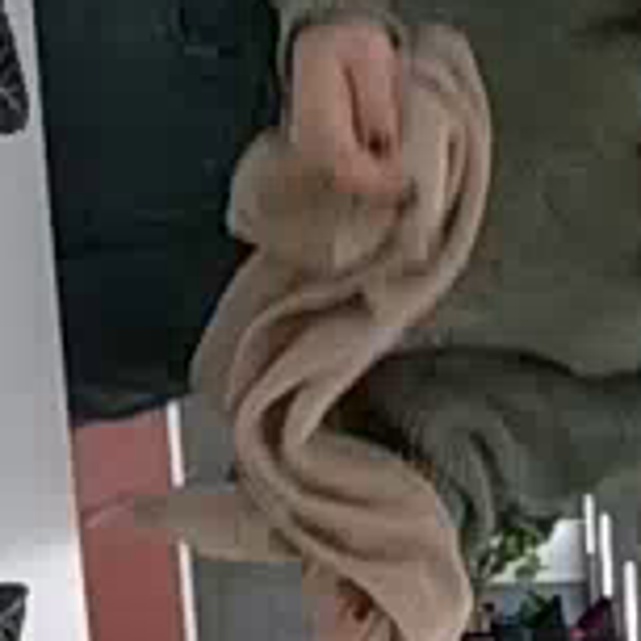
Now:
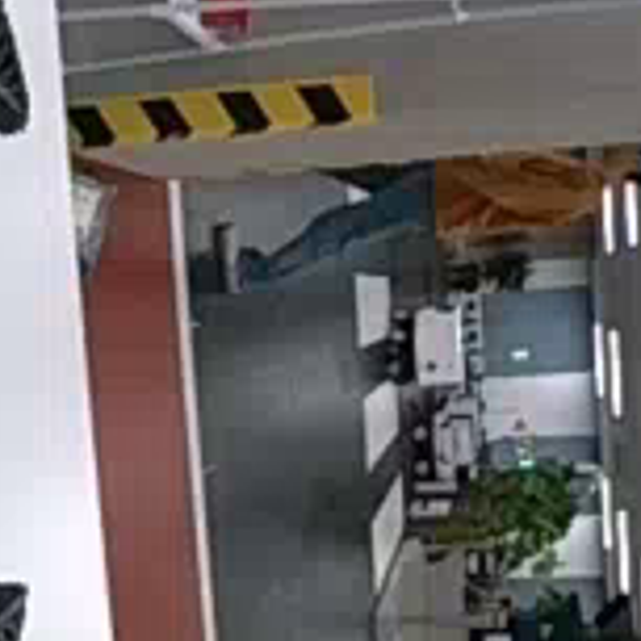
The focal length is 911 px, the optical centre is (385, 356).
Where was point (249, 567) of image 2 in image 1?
[231, 570]
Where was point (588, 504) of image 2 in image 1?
[571, 509]
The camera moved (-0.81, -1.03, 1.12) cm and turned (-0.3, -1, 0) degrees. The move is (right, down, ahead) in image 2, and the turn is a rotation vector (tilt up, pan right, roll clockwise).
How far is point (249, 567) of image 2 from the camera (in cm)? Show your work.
In image 1: (231, 570)
Lens distortion: small
Corrected for the turn = (231, 570) rotated by (0.3, 1, 0) degrees = (247, 564)
Shift in y = 564 - 567 = -3 px, too small to triangulate
Estimated depth ≈ 377.2 cm
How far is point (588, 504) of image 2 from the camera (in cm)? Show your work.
In image 1: (571, 509)
Lens distortion: small
Corrected for the turn = (571, 509) rotated by (0.3, 1, 0) degrees = (587, 505)
Shift in x = 587 - 588 = -1 px, too small to triangulate
Estimated depth ≈ 921.7 cm
